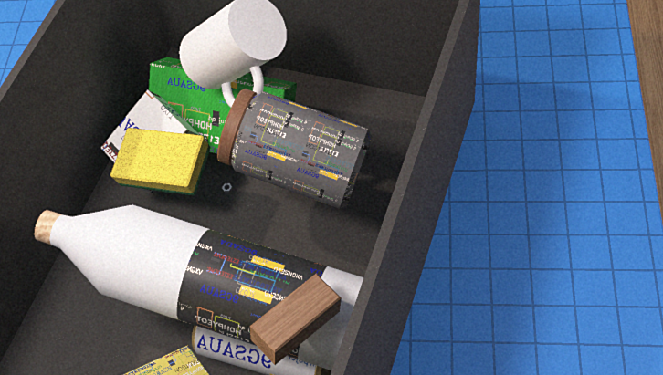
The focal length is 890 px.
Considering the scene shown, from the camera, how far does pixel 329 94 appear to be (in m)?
1.067

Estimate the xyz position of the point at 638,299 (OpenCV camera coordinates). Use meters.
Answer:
(0.305, 0.111, 0.894)

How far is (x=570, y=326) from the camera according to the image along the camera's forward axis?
0.886m

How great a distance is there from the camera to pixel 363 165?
1.008 m

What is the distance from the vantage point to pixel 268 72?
1.095 m

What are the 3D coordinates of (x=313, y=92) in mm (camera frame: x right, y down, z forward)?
(-21, -114, 1071)

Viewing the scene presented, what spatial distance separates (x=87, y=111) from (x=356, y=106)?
1.013ft

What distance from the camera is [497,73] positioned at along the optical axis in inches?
41.83

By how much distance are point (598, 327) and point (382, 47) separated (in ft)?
1.238

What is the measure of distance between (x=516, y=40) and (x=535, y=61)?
3.9 cm

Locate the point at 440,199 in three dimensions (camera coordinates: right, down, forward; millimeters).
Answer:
(115, 13, 947)

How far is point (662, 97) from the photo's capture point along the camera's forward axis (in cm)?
204.8

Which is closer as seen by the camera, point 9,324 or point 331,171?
point 331,171

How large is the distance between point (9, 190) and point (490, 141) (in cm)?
51.9

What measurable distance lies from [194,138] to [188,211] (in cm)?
10.8

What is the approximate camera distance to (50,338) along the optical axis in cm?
93.2

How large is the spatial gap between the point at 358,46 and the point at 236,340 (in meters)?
0.366

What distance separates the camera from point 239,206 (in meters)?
0.995

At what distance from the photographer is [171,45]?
1.130 metres
